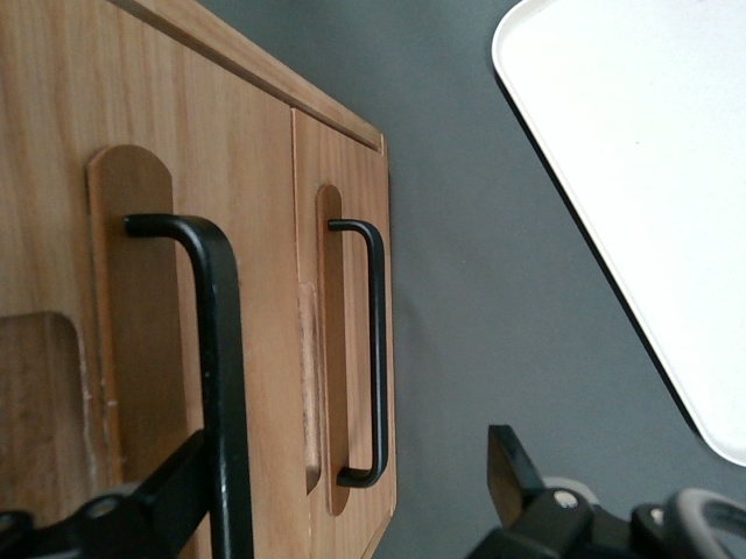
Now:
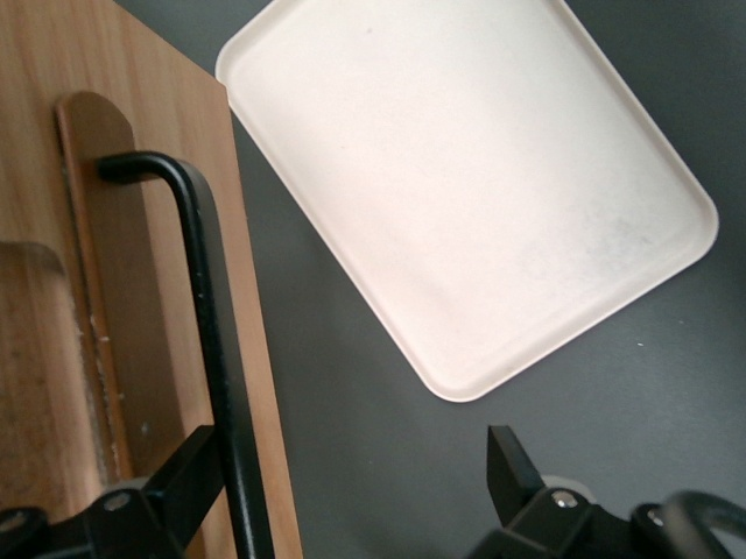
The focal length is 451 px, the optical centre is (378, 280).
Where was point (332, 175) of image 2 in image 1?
[617, 174]
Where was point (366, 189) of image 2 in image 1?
[658, 195]
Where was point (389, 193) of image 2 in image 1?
[689, 204]
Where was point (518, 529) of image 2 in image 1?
on the gripper
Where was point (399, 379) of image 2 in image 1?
[656, 420]
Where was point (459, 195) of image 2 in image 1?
out of view
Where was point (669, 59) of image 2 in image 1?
out of view
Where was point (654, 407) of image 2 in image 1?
out of view
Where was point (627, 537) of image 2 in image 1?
on the gripper
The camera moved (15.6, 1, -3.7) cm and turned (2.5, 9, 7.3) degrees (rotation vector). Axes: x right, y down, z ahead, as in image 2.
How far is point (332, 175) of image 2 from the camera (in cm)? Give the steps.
In image 1: (617, 174)
Lens distortion: small
Corrected for the turn = (617, 174) rotated by (-2.5, -9, -7.3) degrees = (518, 178)
Shift in x = 518 - 332 = 186 px
Pixels from centre = 518 - 378 = 140 px
Depth = (focal length × move right - pixels from centre × move ahead) / shift = (451 × 15.6 - 140 × (-3.7)) / 186 = (7035.6 - (-518)) / 186 = 7553.6 / 186 = 40.6 cm
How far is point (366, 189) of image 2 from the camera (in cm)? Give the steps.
In image 1: (658, 195)
Lens distortion: small
Corrected for the turn = (658, 195) rotated by (-2.5, -9, -7.3) degrees = (556, 193)
Shift in x = 556 - 366 = 190 px
Pixels from centre = 556 - 378 = 178 px
Depth = (focal length × move right - pixels from centre × move ahead) / shift = (451 × 15.6 - 178 × (-3.7)) / 190 = (7035.6 - (-658.6)) / 190 = 7694.2 / 190 = 40.5 cm
